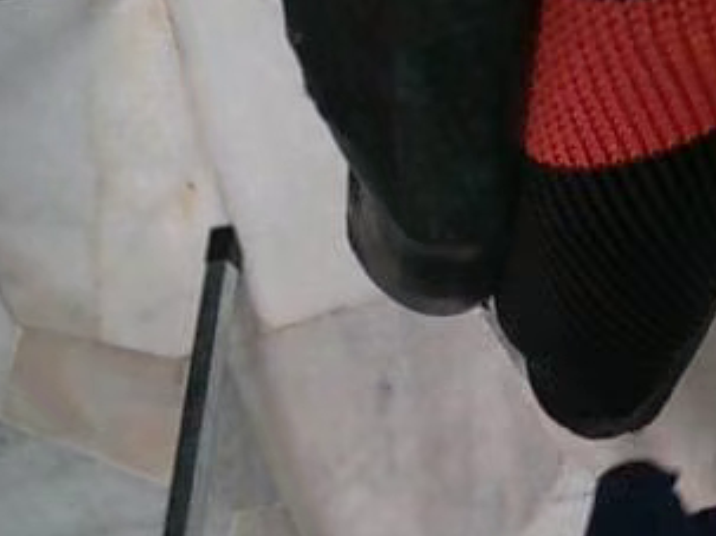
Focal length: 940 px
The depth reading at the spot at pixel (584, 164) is 6 centimeters.
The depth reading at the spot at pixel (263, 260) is 79 centimeters.
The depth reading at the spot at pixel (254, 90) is 74 centimeters.
